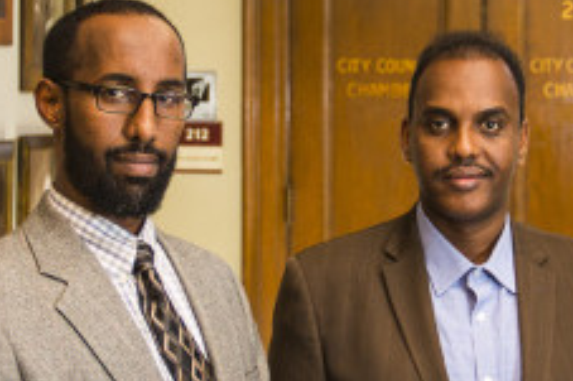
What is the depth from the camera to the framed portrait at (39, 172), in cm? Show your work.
Edge pixels: (24, 136), (24, 219)
Real span across the view ~ 21.2 cm
Apparent span = 219 - 136 = 83 px
Focal length ~ 1660 px
Distance = focal length * real span / apparent span = 1660 * 21.2 / 83 = 424.0 cm
